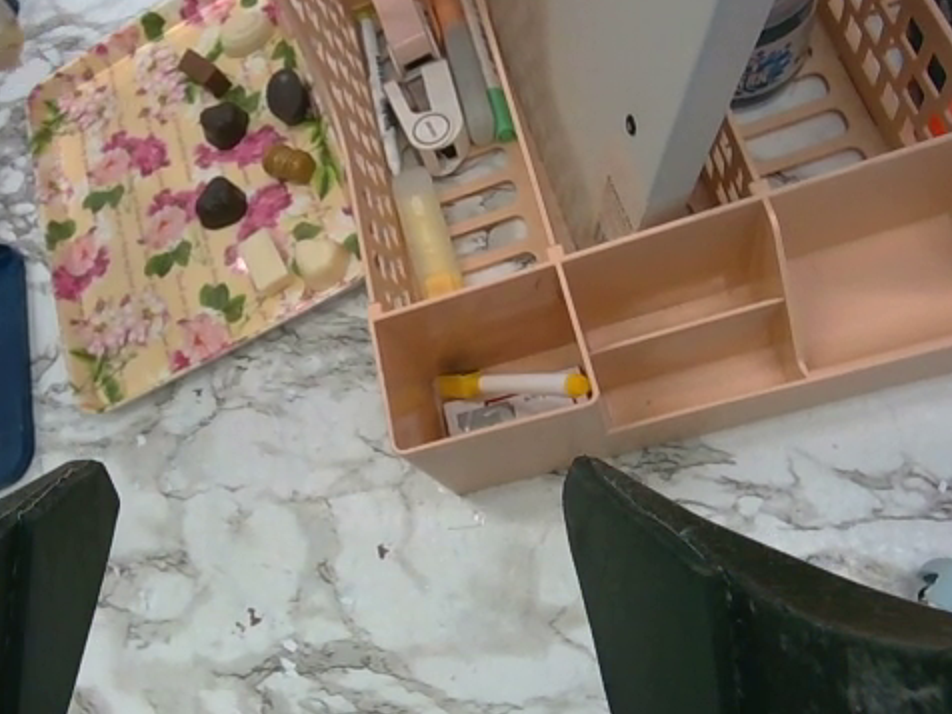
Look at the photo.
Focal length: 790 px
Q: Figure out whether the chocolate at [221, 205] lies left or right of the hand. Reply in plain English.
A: For the chocolate at [221, 205], it's left.
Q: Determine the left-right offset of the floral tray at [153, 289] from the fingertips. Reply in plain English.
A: Close to 130 mm left.
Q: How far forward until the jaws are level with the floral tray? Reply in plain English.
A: Approx. 288 mm.
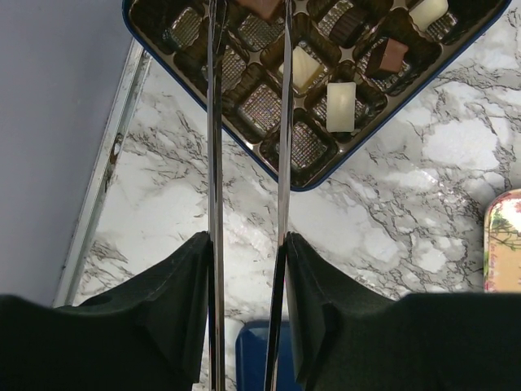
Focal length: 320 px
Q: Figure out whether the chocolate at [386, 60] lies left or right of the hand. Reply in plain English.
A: For the chocolate at [386, 60], it's right.
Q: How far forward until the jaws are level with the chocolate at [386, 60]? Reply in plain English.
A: Approx. 126 mm.
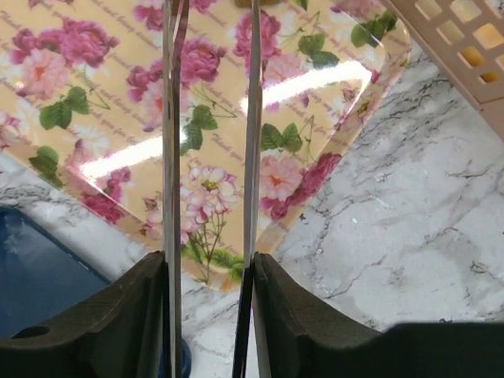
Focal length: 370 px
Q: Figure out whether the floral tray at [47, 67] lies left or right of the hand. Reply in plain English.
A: For the floral tray, it's left.
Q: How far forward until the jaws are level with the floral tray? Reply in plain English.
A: Approx. 148 mm.
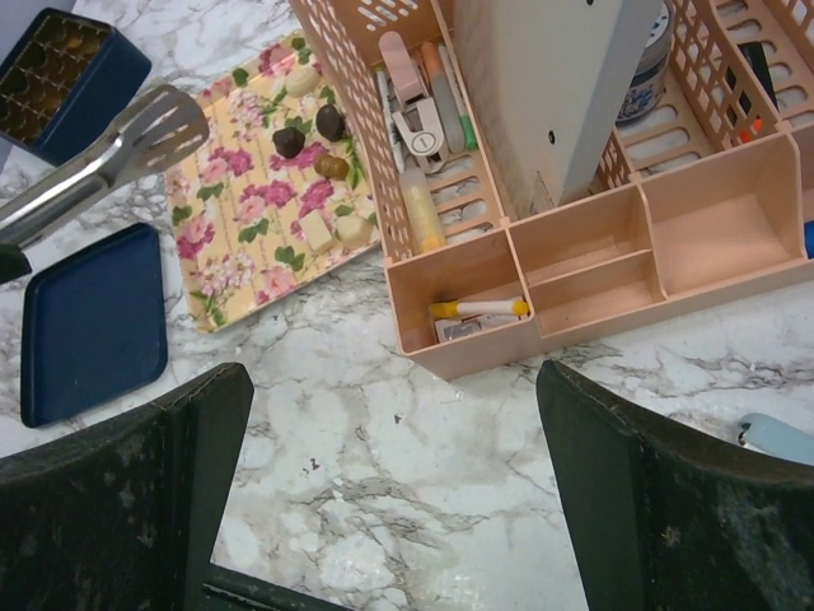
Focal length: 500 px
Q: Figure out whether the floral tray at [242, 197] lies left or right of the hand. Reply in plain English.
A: For the floral tray, it's left.
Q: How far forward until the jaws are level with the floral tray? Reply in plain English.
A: Approx. 335 mm.
